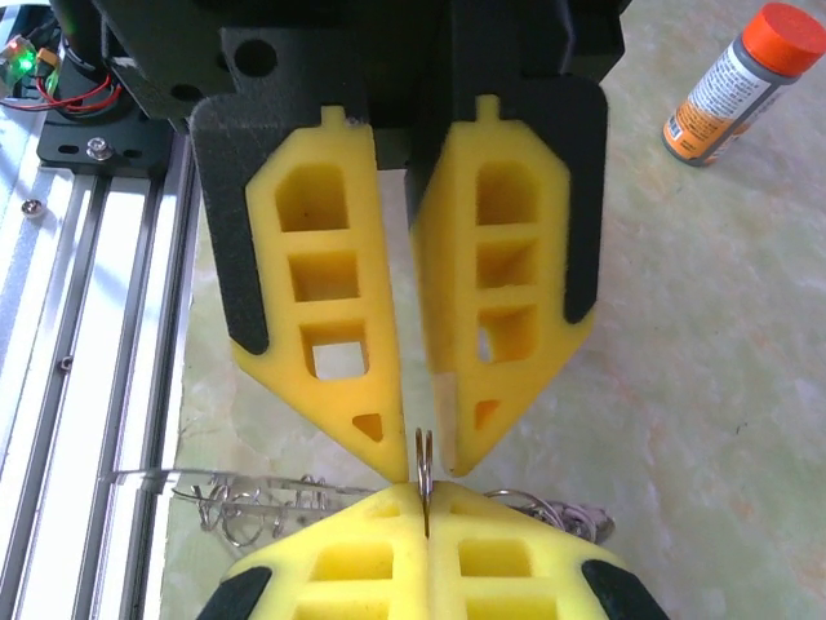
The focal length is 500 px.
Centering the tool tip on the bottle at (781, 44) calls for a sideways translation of 23.6cm right.
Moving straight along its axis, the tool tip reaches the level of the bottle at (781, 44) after 29.9cm.
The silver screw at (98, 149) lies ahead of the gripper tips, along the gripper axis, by 23.9cm.
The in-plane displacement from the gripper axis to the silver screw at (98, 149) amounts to 19.1cm left and 3.6cm up.
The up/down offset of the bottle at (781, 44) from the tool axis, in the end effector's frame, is 9.4cm up.
